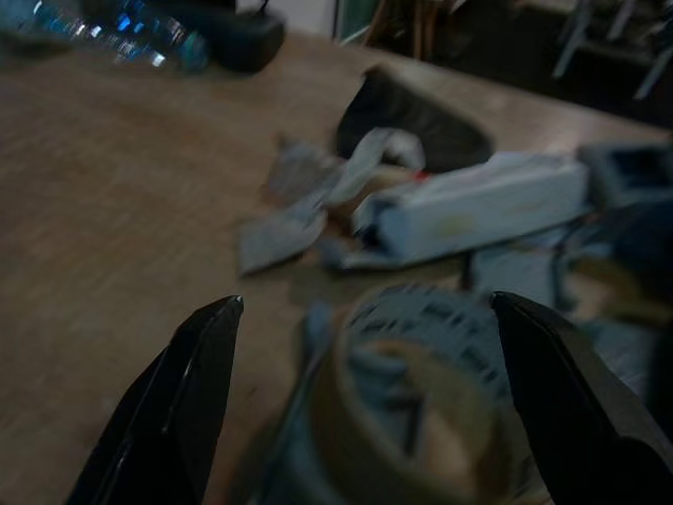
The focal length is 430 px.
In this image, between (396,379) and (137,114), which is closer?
(396,379)

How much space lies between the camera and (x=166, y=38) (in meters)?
0.349

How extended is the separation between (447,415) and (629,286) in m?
0.133

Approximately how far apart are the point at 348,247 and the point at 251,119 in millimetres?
157

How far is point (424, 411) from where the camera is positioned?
0.525 ft

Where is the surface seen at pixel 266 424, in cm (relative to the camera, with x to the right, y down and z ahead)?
(-2.5, 6.1, 15.3)

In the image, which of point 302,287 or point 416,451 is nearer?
point 416,451

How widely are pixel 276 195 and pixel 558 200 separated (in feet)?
0.511

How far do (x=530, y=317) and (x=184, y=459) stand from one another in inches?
2.84

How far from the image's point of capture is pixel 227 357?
0.323 feet

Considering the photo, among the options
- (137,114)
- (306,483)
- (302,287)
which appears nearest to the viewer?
(306,483)

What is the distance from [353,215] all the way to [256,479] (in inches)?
4.78

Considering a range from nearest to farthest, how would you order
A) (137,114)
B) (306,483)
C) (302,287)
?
(306,483), (302,287), (137,114)

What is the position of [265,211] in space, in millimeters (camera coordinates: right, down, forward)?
(-39, -23, 237)

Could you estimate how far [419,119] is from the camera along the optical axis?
0.312 meters

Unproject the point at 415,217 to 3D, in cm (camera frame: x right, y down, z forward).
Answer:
(3.6, -1.6, 19.5)

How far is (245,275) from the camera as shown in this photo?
0.200 meters

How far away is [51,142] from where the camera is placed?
260mm

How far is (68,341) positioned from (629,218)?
275 millimetres

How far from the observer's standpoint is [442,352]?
0.173 metres

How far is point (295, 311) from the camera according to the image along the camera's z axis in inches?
7.42

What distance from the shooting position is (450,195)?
0.203 metres
